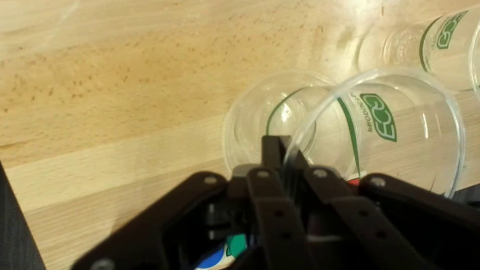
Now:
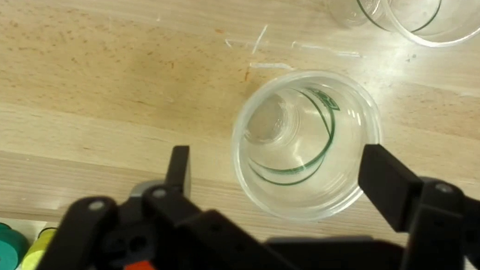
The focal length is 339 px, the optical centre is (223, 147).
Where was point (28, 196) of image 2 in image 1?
hidden
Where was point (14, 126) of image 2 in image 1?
[214, 135]
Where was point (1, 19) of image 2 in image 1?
[177, 49]
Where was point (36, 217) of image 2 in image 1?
hidden
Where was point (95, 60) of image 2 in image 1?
[262, 51]
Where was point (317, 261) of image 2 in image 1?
on the gripper
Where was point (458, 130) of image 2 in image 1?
out of view
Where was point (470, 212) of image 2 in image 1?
on the gripper
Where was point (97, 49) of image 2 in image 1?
[260, 41]
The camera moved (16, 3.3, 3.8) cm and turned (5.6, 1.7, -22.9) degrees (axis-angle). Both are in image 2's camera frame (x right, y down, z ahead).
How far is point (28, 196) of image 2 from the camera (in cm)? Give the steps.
In image 1: hidden, so can't triangulate
Depth by eye ≈ 30.9 cm
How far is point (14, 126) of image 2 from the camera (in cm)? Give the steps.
In image 1: (214, 135)
Lens distortion: small
With the camera's turn undone = (214, 135) rotated by (-5.6, -1.7, 22.9) degrees = (203, 163)
Shift in x = 203 − 14 = 189 px
Pixels from centre = 203 − 223 = -20 px
Depth = (focal length × move right − pixels from centre × move ahead) ÷ shift = (339 × 16 − (-20) × 3.8) ÷ 189 = (5424 − (-76)) ÷ 189 = 5500 ÷ 189 = 29.1 cm
